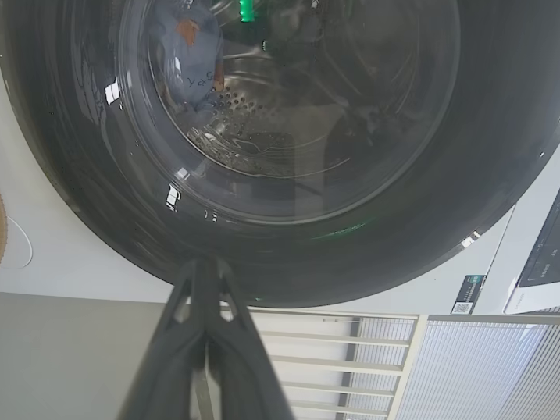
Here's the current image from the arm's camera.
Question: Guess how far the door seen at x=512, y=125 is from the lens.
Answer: 12.6 in or so.

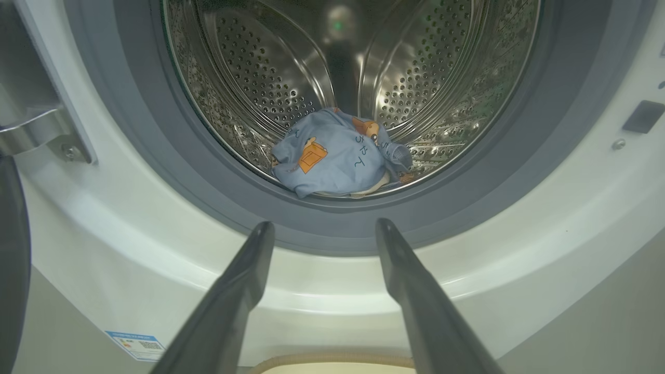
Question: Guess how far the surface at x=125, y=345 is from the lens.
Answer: 13.0 in or so.

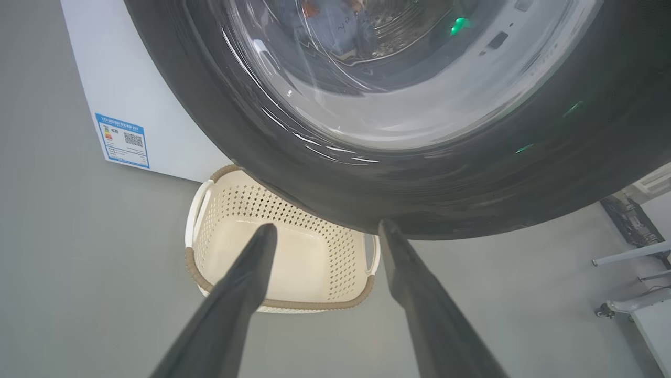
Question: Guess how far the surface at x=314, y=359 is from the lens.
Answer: 16.0 in or so.

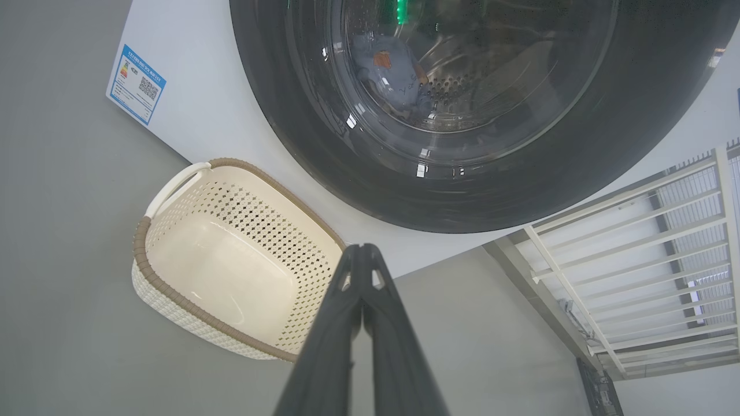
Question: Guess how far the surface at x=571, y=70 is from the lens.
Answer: 11.4 in or so.

